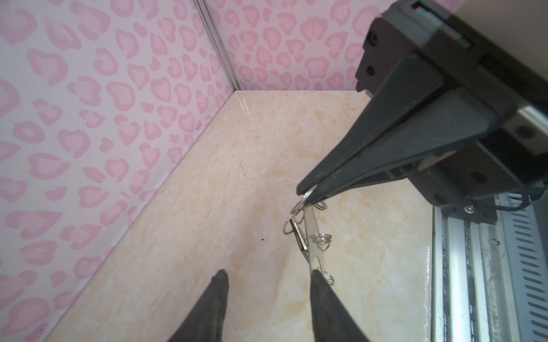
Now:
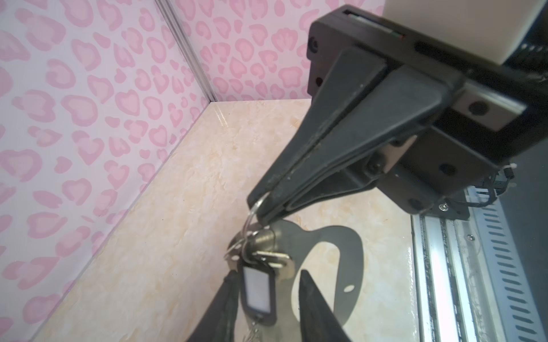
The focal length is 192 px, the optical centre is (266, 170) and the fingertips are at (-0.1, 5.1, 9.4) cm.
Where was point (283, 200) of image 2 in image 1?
[327, 192]
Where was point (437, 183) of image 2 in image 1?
[466, 187]
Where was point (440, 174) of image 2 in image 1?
[471, 180]
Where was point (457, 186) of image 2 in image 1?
[486, 192]
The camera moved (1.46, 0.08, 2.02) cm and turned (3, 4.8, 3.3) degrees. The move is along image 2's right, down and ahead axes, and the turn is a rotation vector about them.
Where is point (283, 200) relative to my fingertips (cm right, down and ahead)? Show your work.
In image 1: (327, 192)
Lens distortion: small
Without the rotation = (327, 192) rotated by (-3, -4.8, -3.3) degrees = (311, 199)
Shift in x = 311 − 283 = 28 px
Pixels from centre = 311 − 266 = 45 px
Depth = (focal length × move right − pixels from centre × move ahead) ÷ shift = (192 × 1.46 − 45 × 2.02) ÷ 28 = (280.32 − 90.9) ÷ 28 = 189.42 ÷ 28 = 6.8 cm
Right of the camera = (x − centre x) × depth ÷ focal length = (283 − 266) × 6.8 ÷ 192 = 0.6 cm
Down from the camera = (y − centre y) × depth ÷ focal length = (200 − 170) × 6.8 ÷ 192 = 1.1 cm
From the fingertips = (right, down, depth) − fingertips = (0.6, 1.1, 6.8) − (-0.1, 5.1, 9.4) = (0.7, -4.0, -2.6) cm
Between the fingers? no
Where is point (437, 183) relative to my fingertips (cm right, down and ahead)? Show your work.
In image 1: (466, 187)
Lens distortion: small
Without the rotation = (466, 187) rotated by (-3, -4.8, -3.3) degrees = (437, 185)
Shift in y = 185 − 183 = 2 px, too small to triangulate
Depth ≈ 9.8 cm
Right of the camera = (x − centre x) × depth ÷ focal length = (437 − 266) × 9.8 ÷ 192 = 8.7 cm
Down from the camera = (y − centre y) × depth ÷ focal length = (183 − 170) × 9.8 ÷ 192 = 0.7 cm
From the fingertips = (right, down, depth) − fingertips = (8.7, 0.7, 9.8) − (-0.1, 5.1, 9.4) = (8.8, -4.4, 0.4) cm
Between the fingers? no
